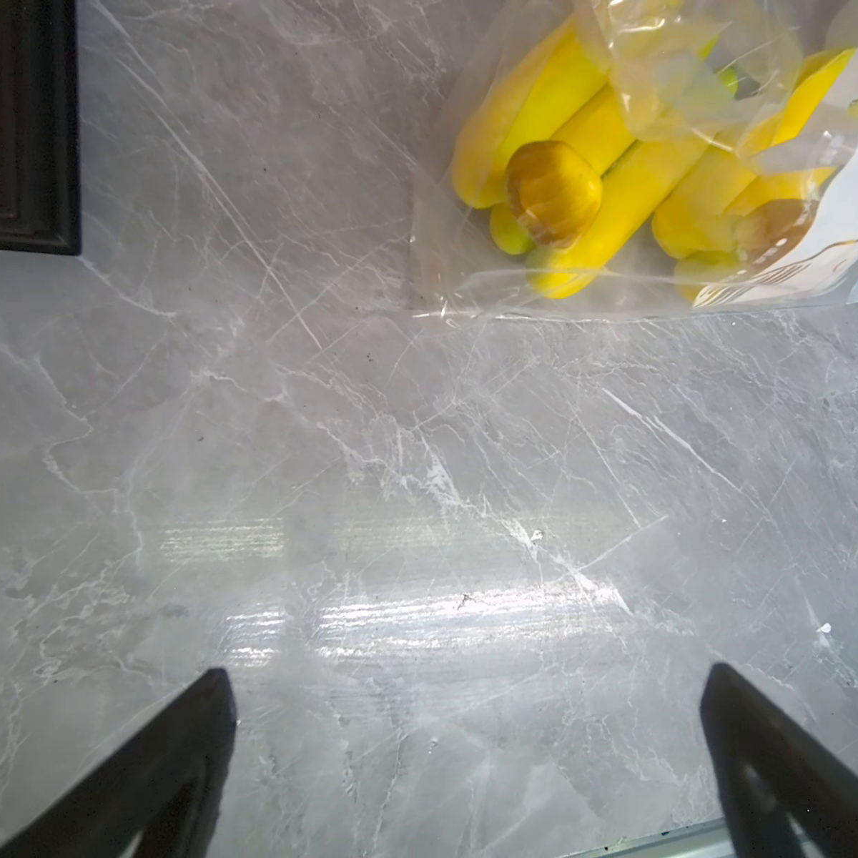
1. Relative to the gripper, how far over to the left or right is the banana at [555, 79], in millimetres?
Looks like 33 mm to the right.
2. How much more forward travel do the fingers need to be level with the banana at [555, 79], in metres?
Still 0.165 m.
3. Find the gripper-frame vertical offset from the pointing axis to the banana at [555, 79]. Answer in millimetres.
You'd move 115 mm up.
